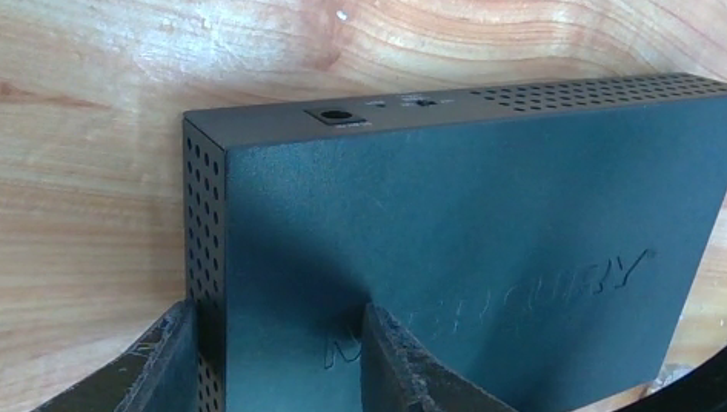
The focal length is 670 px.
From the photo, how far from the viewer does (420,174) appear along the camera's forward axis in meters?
0.140

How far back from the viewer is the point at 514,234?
0.537ft

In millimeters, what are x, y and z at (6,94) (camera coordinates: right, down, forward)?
(-64, -20, 114)

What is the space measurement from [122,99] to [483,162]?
7.7cm

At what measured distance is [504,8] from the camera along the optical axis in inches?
6.67

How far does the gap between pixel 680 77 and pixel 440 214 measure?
0.103 m

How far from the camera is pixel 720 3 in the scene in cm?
21.4

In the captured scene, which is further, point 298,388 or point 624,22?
point 624,22

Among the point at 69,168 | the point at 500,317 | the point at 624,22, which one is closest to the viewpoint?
the point at 69,168

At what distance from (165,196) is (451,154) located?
6.1 cm

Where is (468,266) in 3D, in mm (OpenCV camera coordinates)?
(24, 14, 160)

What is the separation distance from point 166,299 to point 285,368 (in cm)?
3.2

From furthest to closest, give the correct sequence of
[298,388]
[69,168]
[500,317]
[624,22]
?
[624,22] → [500,317] → [298,388] → [69,168]

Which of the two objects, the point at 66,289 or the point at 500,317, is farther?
the point at 500,317

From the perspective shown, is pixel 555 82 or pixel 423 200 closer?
pixel 423 200

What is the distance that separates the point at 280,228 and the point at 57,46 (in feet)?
0.172

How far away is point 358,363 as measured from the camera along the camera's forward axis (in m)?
0.152

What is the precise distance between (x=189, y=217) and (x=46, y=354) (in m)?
0.044

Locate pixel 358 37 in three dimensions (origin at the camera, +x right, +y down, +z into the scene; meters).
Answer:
(-0.001, -0.037, 0.149)

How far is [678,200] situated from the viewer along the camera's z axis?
0.196m

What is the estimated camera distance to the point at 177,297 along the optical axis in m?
0.149

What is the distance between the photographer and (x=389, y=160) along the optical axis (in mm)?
135

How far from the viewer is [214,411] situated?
142 mm
